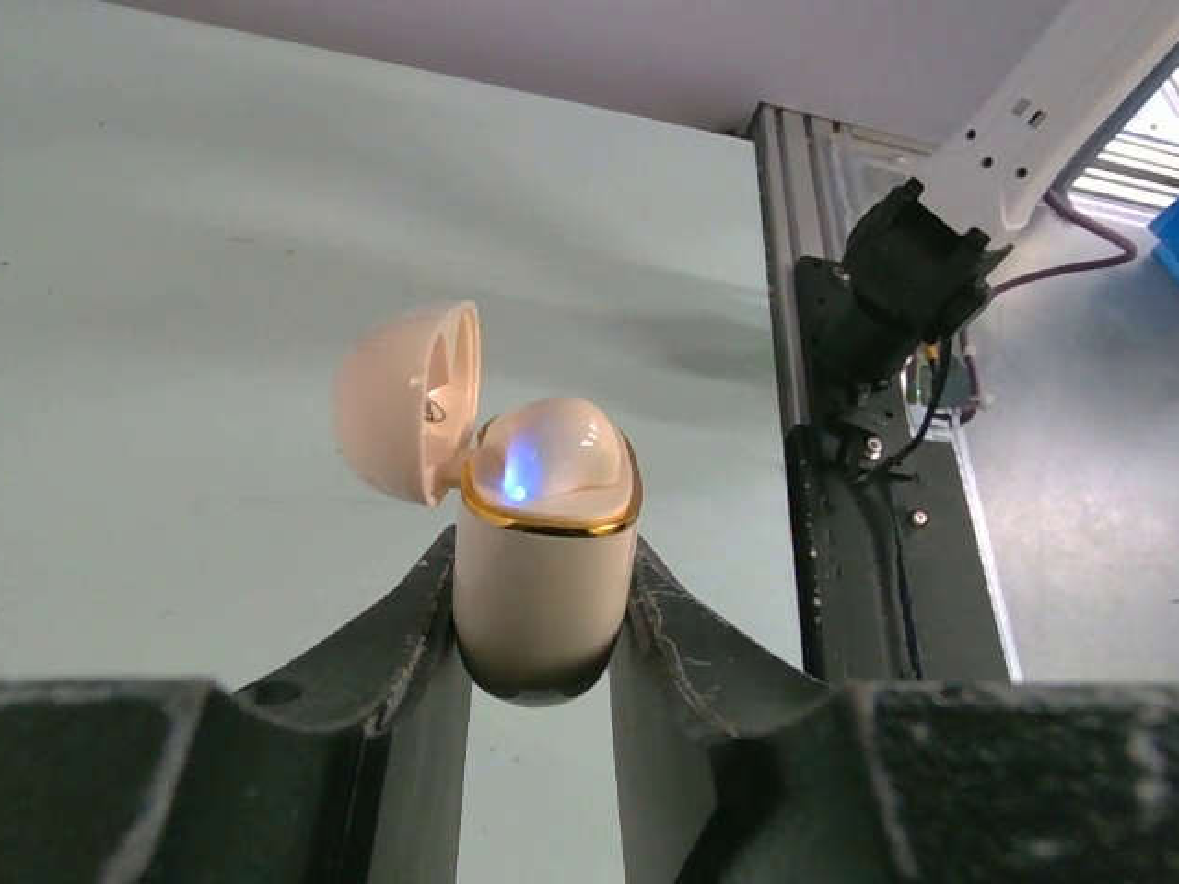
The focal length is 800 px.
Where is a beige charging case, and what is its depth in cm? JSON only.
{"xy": [538, 599], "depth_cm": 9.1}
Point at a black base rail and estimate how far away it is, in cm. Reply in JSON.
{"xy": [855, 535], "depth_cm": 50.4}
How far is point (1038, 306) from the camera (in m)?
0.668
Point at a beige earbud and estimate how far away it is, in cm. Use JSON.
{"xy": [557, 452], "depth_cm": 9.5}
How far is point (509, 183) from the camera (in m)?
0.636
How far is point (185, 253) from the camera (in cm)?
53.7
